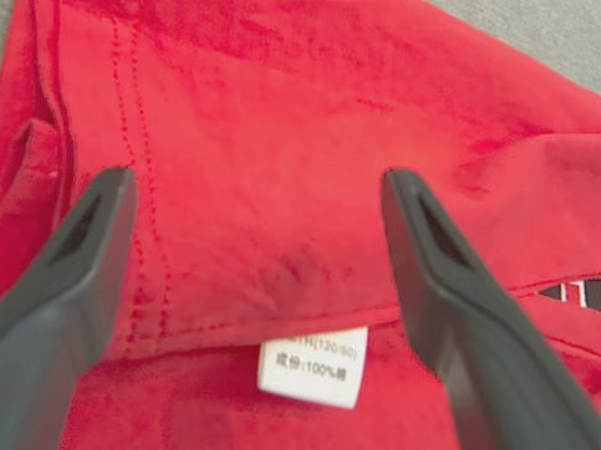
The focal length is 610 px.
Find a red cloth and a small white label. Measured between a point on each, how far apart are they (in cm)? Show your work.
Red cloth: at (223, 64), depth ≈ 14.4 cm
Small white label: at (312, 364), depth ≈ 12.8 cm
Gap across the image ≈ 6.9 cm
Depth gap = 14.4 - 12.8 = 1.6 cm
Straight-line distance = √(gap across the image² + depth gap²) = √(6.9² + 1.6²) = 7.1 cm
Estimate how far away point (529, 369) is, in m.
0.067
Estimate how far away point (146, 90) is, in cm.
13.0
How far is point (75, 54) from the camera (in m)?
0.122
